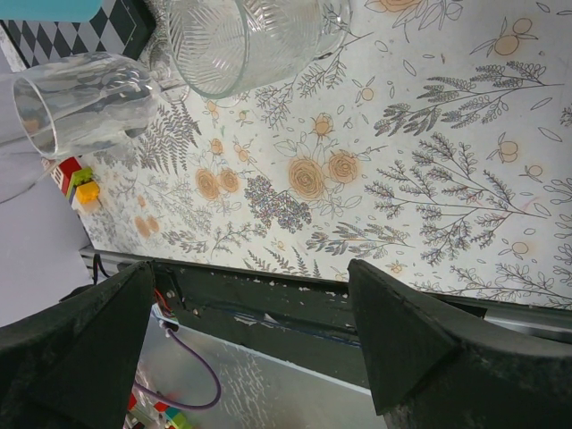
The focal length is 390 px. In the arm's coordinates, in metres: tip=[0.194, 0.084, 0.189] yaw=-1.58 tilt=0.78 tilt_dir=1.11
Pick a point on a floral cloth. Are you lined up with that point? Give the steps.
Floral cloth: pixel (425, 160)
Where the gripper would land if lowered straight down: (430, 136)
Error right in the picture ≈ 0.001 m
Error up in the picture ≈ -0.018 m
Picture right, in the arm's axes = (cos(yaw), sin(yaw)) = (cos(-1.58), sin(-1.58)) = (-0.009, -1.000)
Picture up, in the arm's axes = (-sin(yaw), cos(yaw)) = (1.000, -0.009)
Move = error right × picture right + error up × picture up = 0.001 × (-0.009, -1.000) + (-0.018) × (1.000, -0.009) = (-0.018, -0.001) m
New position = tip + move = (0.194, 0.084) + (-0.018, -0.001) = (0.176, 0.083) m
Length of the move = √((-0.018)² + (-0.001)²) = 0.018 m
Lined up (within 0.02 m)? 0.018 < 0.02, so yes
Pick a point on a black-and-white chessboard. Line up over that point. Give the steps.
Black-and-white chessboard: pixel (118, 30)
Where the gripper would land if lowered straight down: (430, 136)
Error right in the picture ≈ -0.337 m
Error up in the picture ≈ 0.047 m
Picture right, in the arm's axes = (cos(yaw), sin(yaw)) = (cos(-1.58), sin(-1.58)) = (-0.009, -1.000)
Picture up, in the arm's axes = (-sin(yaw), cos(yaw)) = (1.000, -0.009)
Move = error right × picture right + error up × picture up = -0.337 × (-0.009, -1.000) + 0.047 × (1.000, -0.009) = (0.050, 0.337) m
New position = tip + move = (0.194, 0.084) + (0.050, 0.337) = (0.244, 0.421) m
Length of the move = √(0.050² + 0.337²) = 0.341 m
Lined up already (within 0.02 m)? 0.341 ≥ 0.02, so no
